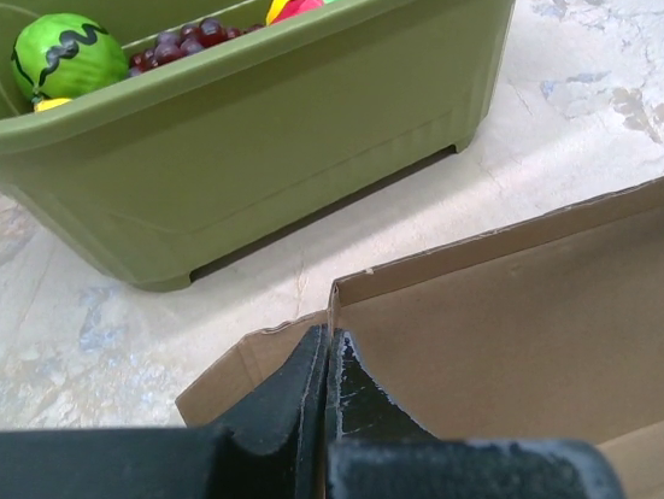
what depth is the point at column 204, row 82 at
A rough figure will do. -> I'd estimate 22 centimeters.
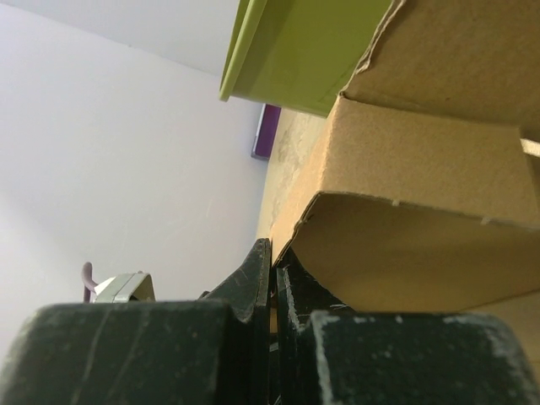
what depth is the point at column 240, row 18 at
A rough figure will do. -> I'd estimate 46 centimeters.
